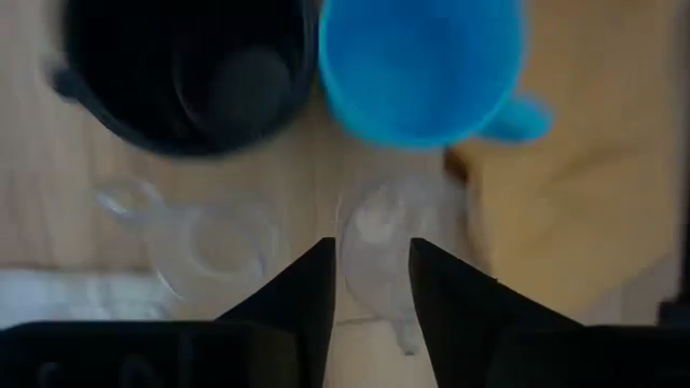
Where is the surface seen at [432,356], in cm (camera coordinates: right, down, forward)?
(2.2, 4.0, 8.8)

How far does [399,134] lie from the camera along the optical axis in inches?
6.12

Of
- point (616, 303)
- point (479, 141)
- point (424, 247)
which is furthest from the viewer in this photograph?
point (616, 303)

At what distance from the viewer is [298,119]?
0.23 meters

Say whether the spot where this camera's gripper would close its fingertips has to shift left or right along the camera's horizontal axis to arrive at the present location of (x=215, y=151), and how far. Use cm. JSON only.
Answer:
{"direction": "left", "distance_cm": 6.8}

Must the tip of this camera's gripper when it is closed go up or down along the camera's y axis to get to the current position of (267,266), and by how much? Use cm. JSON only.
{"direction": "down", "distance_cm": 2.9}

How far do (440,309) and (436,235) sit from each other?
6.87 inches

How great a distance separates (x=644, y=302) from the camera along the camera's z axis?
12.83 inches

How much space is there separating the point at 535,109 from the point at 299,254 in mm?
168

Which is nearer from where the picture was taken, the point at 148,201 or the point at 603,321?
the point at 148,201

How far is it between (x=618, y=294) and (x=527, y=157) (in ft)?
0.57

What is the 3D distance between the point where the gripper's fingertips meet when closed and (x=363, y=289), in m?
0.15

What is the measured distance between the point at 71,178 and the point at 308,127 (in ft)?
0.63

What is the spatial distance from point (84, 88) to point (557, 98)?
310mm

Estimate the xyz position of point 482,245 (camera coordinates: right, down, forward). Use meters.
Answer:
(0.104, 0.037, 0.269)

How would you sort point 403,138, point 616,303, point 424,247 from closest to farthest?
1. point 424,247
2. point 403,138
3. point 616,303

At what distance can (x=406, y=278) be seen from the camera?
0.25 metres

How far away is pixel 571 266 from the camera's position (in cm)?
27.1

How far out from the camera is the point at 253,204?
0.24 m

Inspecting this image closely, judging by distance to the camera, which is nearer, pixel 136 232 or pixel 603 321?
pixel 136 232

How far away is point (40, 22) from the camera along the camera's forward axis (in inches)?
9.71

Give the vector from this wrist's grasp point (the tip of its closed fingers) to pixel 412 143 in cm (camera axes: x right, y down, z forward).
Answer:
(1.8, -4.2, 4.4)

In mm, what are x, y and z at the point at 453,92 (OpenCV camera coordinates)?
(52, -51, 170)

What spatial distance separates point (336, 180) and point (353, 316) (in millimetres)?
101

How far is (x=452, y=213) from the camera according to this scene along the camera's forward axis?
0.27 m

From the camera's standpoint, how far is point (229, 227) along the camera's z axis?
0.778ft

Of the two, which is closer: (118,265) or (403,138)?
(403,138)
